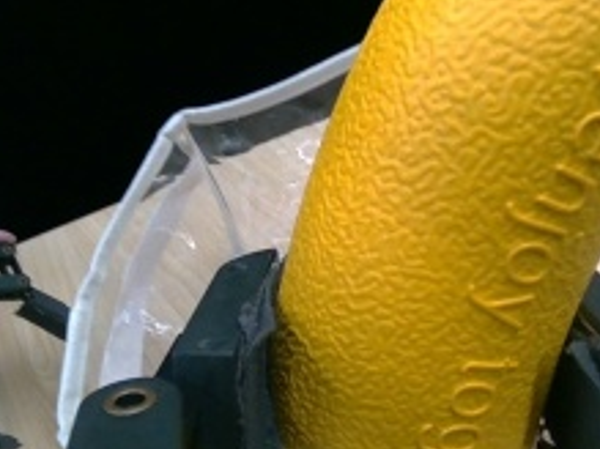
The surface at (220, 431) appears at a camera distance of 2.9 inches.
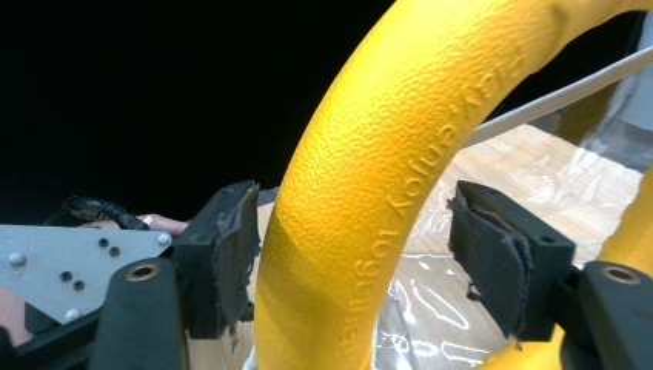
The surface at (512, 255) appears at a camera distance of 2.9 inches.
